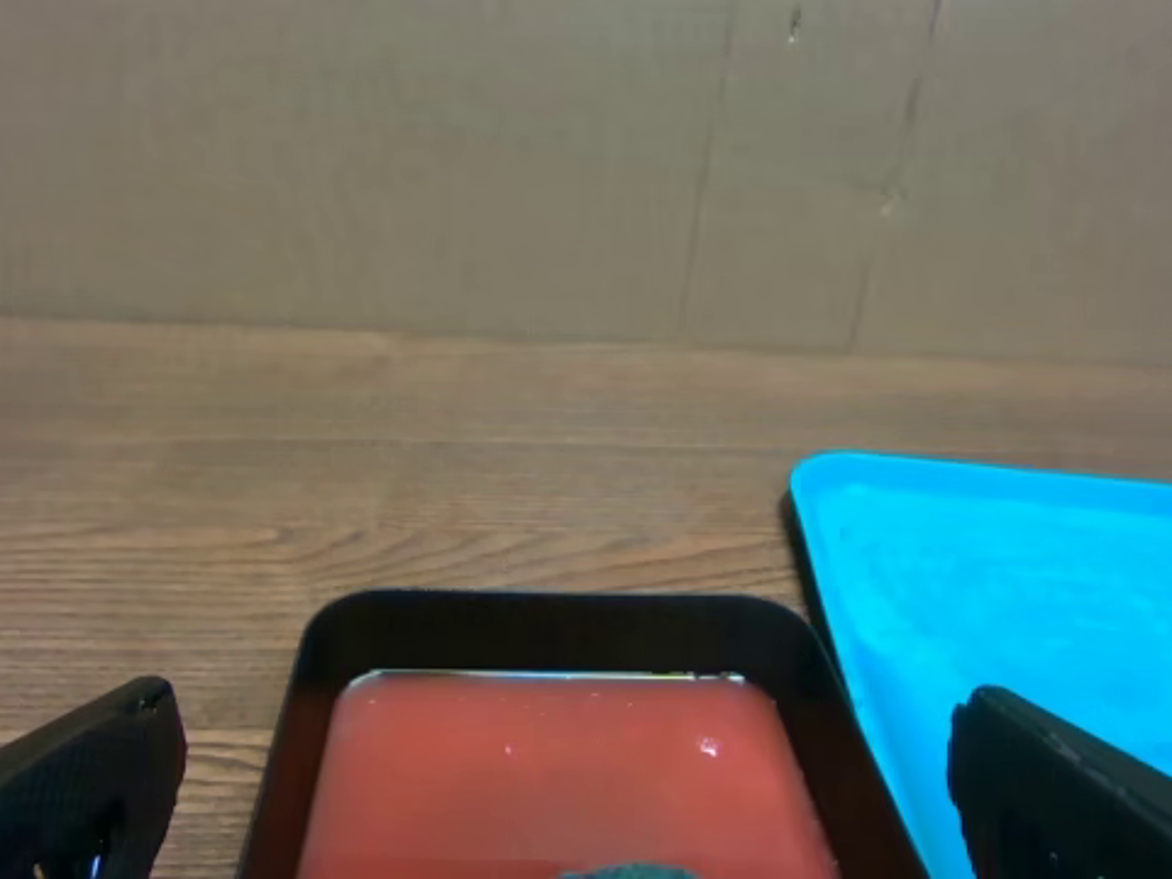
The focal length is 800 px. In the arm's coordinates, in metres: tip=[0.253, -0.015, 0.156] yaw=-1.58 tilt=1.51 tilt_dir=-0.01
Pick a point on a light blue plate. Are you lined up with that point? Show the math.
Light blue plate: pixel (1139, 599)
Going straight down, the gripper lands: below the picture
Offset right in the picture ≈ 0.301 m
Offset up in the picture ≈ 0.240 m
Picture right, in the arm's axes = (cos(yaw), sin(yaw)) = (cos(-1.58), sin(-1.58)) = (-0.009, -1.000)
Picture up, in the arm's axes = (-sin(yaw), cos(yaw)) = (1.000, -0.009)
Move = offset right · picture right + offset up · picture up = 0.301 · (-0.009, -1.000) + 0.240 · (1.000, -0.009) = (0.237, -0.303) m
New position = tip + move = (0.253, -0.015) + (0.237, -0.303) = (0.490, -0.318) m
Distance to move = √(0.237² + (-0.303)²) = 0.385 m
Lined up (within 0.02 m)? 0.385 ≥ 0.02, so no
